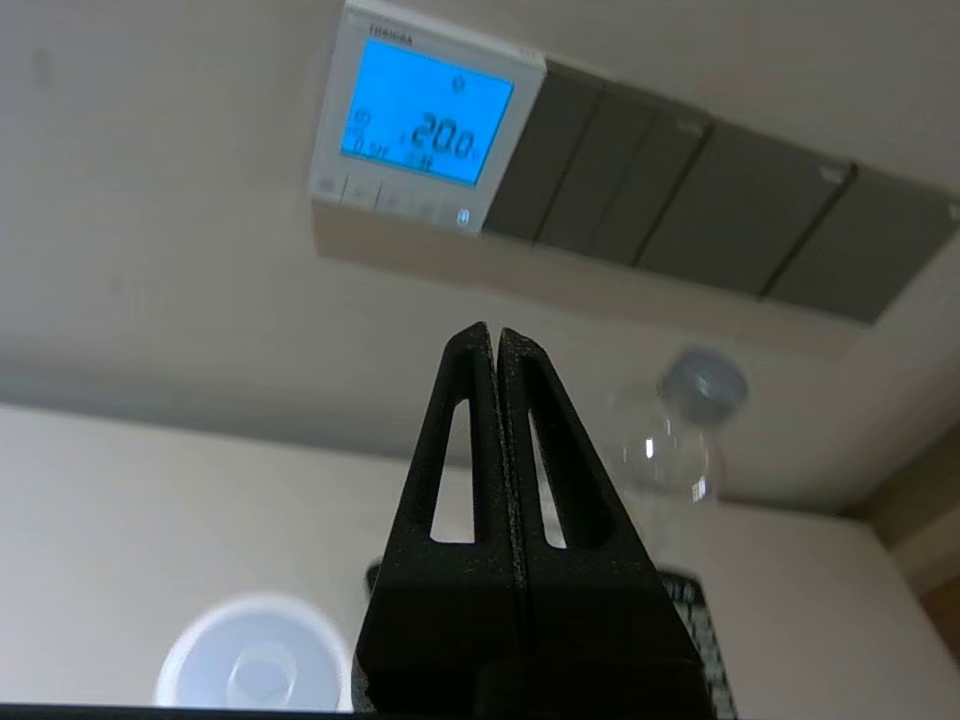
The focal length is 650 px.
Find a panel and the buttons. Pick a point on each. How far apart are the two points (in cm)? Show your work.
Panel: pixel (424, 121), depth ≈ 28.6 cm
Buttons: pixel (401, 201), depth ≈ 31.0 cm
Gap in the image plane ≈ 3.1 cm
Depth gap = 31.0 − 28.6 = 2.4 cm
Straight-line distance = √(gap in the image plane² + depth gap²) = √(3.1² + 2.4²) = 3.9 cm
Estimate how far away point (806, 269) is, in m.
0.357
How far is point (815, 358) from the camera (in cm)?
42.7
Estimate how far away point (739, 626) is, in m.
0.437
